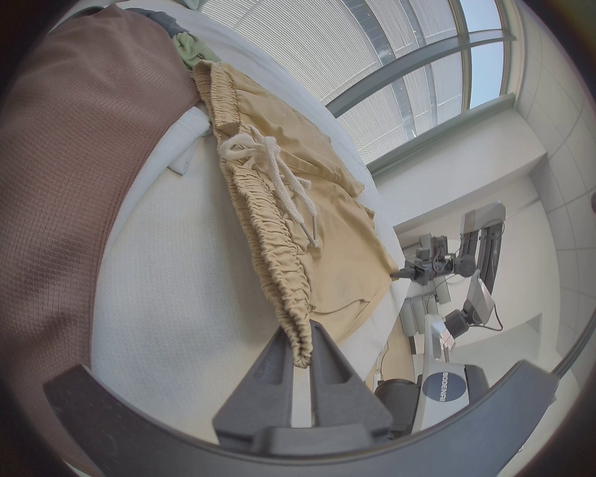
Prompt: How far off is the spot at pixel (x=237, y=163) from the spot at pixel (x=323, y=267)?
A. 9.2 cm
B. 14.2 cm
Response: B.

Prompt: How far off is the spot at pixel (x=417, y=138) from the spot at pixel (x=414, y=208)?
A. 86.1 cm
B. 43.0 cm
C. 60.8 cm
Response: A.

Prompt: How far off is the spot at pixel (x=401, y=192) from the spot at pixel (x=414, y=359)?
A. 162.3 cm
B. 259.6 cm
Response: B.

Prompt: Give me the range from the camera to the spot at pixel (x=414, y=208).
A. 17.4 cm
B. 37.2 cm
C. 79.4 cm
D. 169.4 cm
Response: D.

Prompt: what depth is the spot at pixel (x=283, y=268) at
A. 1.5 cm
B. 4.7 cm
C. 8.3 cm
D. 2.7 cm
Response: C.

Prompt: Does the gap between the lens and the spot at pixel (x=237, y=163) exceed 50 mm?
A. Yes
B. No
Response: A.

